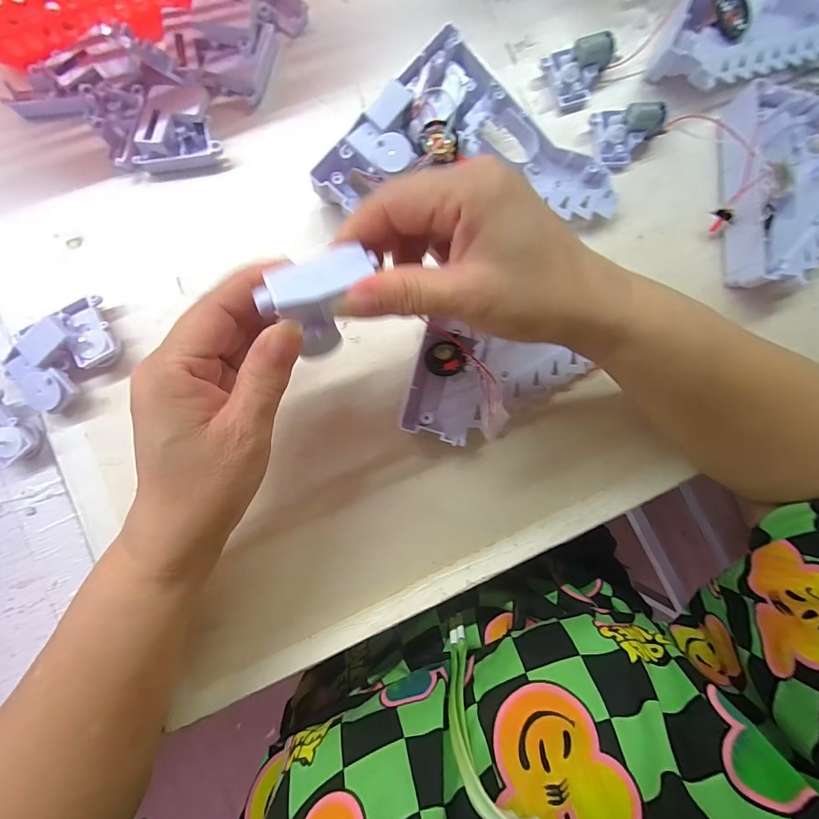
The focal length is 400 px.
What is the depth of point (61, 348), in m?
0.23
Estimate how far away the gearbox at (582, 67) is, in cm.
27.9
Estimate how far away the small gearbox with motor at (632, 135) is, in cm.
27.5
